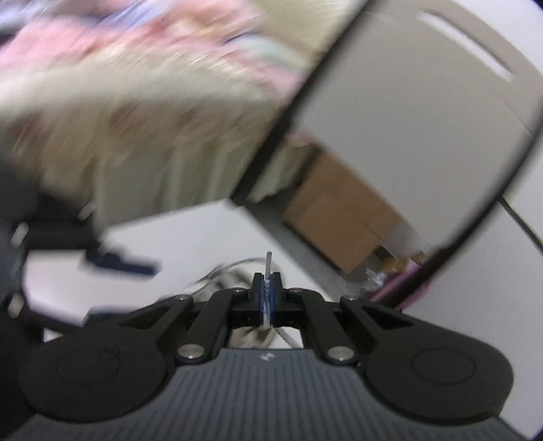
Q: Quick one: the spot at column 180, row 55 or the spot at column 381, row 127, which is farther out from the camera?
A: spot at column 180, row 55
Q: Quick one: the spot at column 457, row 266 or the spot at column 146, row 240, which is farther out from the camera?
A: spot at column 457, row 266
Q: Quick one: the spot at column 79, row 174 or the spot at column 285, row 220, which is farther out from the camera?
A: spot at column 285, row 220
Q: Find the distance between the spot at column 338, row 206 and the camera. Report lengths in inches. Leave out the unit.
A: 38.8
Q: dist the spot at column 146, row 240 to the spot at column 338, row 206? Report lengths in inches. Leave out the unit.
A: 32.1
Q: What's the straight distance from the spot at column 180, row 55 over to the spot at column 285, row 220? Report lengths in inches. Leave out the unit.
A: 35.3
